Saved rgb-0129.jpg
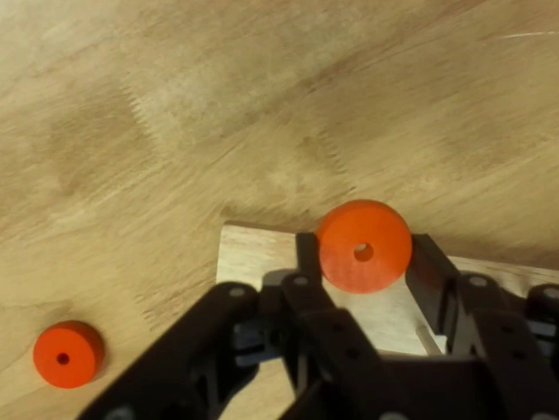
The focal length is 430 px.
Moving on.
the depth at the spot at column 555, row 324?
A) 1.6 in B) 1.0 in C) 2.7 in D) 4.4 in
D
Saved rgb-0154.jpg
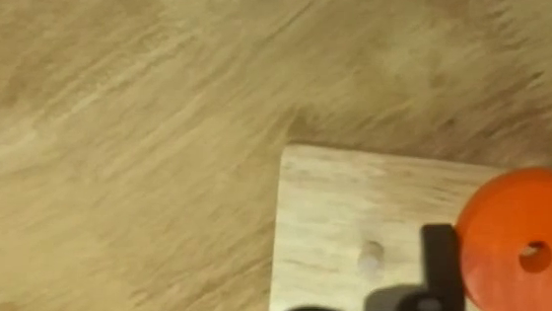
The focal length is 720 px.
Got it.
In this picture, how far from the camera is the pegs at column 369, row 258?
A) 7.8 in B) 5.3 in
A
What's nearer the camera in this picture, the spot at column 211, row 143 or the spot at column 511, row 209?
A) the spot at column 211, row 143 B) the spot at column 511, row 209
B
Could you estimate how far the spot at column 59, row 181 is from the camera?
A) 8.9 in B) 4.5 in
A
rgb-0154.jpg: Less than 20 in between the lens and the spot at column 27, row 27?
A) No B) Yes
B
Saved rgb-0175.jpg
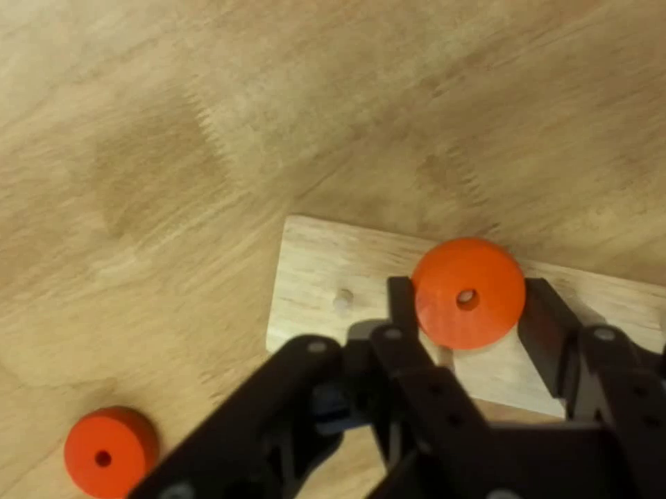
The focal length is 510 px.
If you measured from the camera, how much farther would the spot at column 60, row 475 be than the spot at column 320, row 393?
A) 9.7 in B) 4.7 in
B
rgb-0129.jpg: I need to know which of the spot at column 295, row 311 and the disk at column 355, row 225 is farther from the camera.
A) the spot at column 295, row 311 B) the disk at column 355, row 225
B
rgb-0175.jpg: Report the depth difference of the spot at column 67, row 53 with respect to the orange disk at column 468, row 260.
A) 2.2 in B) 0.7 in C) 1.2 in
A
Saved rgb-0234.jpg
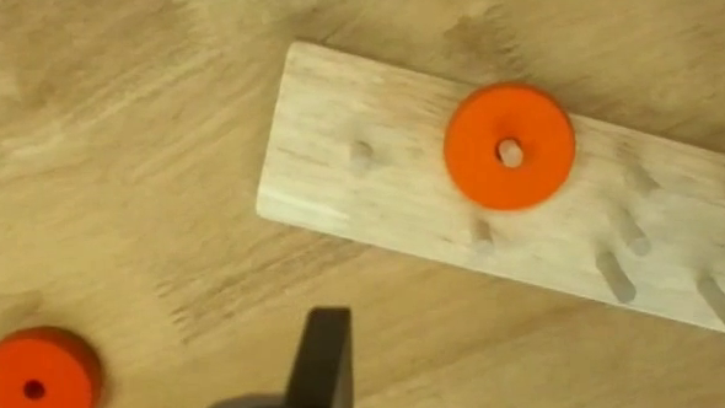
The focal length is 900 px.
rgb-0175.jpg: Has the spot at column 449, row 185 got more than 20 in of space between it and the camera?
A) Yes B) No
B
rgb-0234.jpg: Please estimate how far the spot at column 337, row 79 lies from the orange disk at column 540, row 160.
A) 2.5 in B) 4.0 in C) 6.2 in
A
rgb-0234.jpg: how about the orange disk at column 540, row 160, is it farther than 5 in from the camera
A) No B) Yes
B
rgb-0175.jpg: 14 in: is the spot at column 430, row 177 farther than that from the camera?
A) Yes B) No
B
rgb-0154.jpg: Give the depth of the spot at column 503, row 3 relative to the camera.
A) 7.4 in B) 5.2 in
A
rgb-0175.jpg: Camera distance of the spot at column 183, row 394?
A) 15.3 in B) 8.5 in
B
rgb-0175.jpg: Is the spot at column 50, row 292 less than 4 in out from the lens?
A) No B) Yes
A
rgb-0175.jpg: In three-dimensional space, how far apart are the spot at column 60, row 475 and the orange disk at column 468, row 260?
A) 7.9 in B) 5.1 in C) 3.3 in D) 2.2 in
A
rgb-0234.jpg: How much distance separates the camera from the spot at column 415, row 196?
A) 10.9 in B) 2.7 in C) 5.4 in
A
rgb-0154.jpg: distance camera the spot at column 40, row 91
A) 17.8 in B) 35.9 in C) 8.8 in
C
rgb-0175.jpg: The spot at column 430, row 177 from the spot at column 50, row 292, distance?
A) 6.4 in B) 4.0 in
A
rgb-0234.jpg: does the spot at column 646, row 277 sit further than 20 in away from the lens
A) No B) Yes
A
